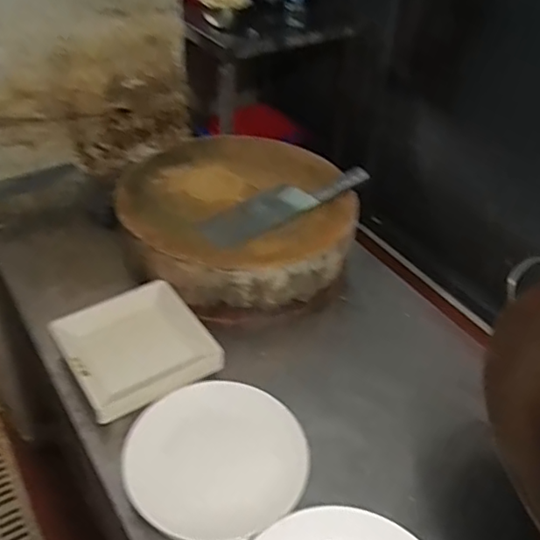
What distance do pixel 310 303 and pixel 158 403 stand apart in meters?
0.336

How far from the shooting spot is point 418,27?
82.78 inches

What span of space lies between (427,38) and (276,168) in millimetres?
1271

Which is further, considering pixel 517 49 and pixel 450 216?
pixel 450 216

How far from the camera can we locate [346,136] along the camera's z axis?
97.31 inches

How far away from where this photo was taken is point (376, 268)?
3.601ft

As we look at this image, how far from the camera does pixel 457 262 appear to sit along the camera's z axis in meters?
2.547

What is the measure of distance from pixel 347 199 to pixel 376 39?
1.367 metres

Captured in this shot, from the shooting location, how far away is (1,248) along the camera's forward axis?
119.5 centimetres

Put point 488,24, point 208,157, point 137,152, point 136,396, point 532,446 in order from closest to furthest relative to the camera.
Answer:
1. point 532,446
2. point 136,396
3. point 208,157
4. point 137,152
5. point 488,24

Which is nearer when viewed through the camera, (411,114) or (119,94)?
(119,94)

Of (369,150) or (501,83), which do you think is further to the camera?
(369,150)

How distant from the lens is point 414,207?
8.298ft

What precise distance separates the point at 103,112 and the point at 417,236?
1.673m

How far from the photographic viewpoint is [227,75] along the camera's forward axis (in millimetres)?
2051

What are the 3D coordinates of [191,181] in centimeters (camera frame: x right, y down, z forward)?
(-15.0, -16.8, 114.1)

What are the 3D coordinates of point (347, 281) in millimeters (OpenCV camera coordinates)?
(141, 21, 1078)

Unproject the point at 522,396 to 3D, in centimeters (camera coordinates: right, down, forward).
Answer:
(30.9, 15.6, 73.0)

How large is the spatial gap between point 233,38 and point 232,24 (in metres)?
0.098

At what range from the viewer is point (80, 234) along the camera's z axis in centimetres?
124.9

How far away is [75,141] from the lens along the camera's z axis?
1246 millimetres

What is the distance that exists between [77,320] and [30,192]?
40.6 cm

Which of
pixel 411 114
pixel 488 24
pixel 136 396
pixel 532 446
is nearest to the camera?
pixel 532 446
